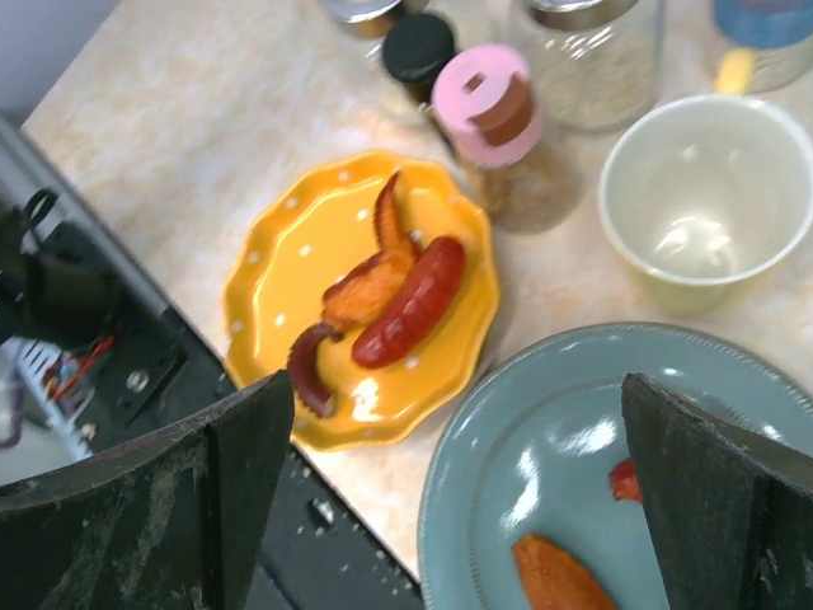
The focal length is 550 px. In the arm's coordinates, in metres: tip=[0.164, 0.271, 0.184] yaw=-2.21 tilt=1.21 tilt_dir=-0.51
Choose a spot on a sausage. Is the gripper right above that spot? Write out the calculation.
Sausage: pixel (408, 320)
Where the gripper would land: (558, 437)
Offset right in the image ~ -0.080 m
Offset up in the image ~ 0.065 m
Image right, in the arm's axes = (cos(yaw), sin(yaw)) = (cos(-2.21), sin(-2.21)) = (-0.597, -0.803)
Image up, in the arm's axes = (-sin(yaw), cos(yaw)) = (0.803, -0.597)
Move = offset right * image right + offset up * image up = -0.080 * (-0.597, -0.803) + 0.065 * (0.803, -0.597) = (0.100, 0.025) m
New position = tip + move = (0.164, 0.271) + (0.100, 0.025) = (0.264, 0.296) m
Length of the move = sqrt(0.100**2 + 0.025**2) = 0.103 m
Lined up (within 0.02 m)? 0.103 >= 0.02, so no
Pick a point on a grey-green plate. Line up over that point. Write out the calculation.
Grey-green plate: pixel (531, 447)
Where the gripper would land: (558, 437)
Offset right in the image ~ -0.015 m
Offset up in the image ~ -0.005 m
Image right, in the arm's axes = (cos(yaw), sin(yaw)) = (cos(-2.21), sin(-2.21)) = (-0.597, -0.803)
Image up, in the arm's axes = (-sin(yaw), cos(yaw)) = (0.803, -0.597)
Move = offset right * image right + offset up * image up = -0.015 * (-0.597, -0.803) + (-0.005) * (0.803, -0.597) = (0.005, 0.015) m
New position = tip + move = (0.164, 0.271) + (0.005, 0.015) = (0.169, 0.286) m
Length of the move = sqrt(0.005**2 + 0.015**2) = 0.016 m
Lined up before the move (within 0.02 m)? 0.016 < 0.02, so yes
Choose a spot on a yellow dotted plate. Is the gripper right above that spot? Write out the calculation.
Yellow dotted plate: pixel (310, 240)
Where the gripper would land: (558, 437)
Offset right in the image ~ -0.166 m
Offset up in the image ~ 0.137 m
Image right, in the arm's axes = (cos(yaw), sin(yaw)) = (cos(-2.21), sin(-2.21)) = (-0.597, -0.803)
Image up, in the arm's axes = (-sin(yaw), cos(yaw)) = (0.803, -0.597)
Move = offset right * image right + offset up * image up = -0.166 * (-0.597, -0.803) + 0.137 * (0.803, -0.597) = (0.209, 0.052) m
New position = tip + move = (0.164, 0.271) + (0.209, 0.052) = (0.373, 0.323) m
Length of the move = sqrt(0.209**2 + 0.052**2) = 0.215 m
Lined up (within 0.02 m)? 0.215 >= 0.02, so no
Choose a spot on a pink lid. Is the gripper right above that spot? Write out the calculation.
Pink lid: pixel (487, 111)
Where the gripper would land: (558, 437)
Offset right in the image ~ -0.009 m
Offset up in the image ~ 0.136 m
Image right, in the arm's axes = (cos(yaw), sin(yaw)) = (cos(-2.21), sin(-2.21)) = (-0.597, -0.803)
Image up, in the arm's axes = (-sin(yaw), cos(yaw)) = (0.803, -0.597)
Move = offset right * image right + offset up * image up = -0.009 * (-0.597, -0.803) + 0.136 * (0.803, -0.597) = (0.115, -0.074) m
New position = tip + move = (0.164, 0.271) + (0.115, -0.074) = (0.279, 0.197) m
Length of the move = sqrt(0.115**2 + (-0.074)**2) = 0.137 m
Lined up (within 0.02 m)? 0.137 >= 0.02, so no
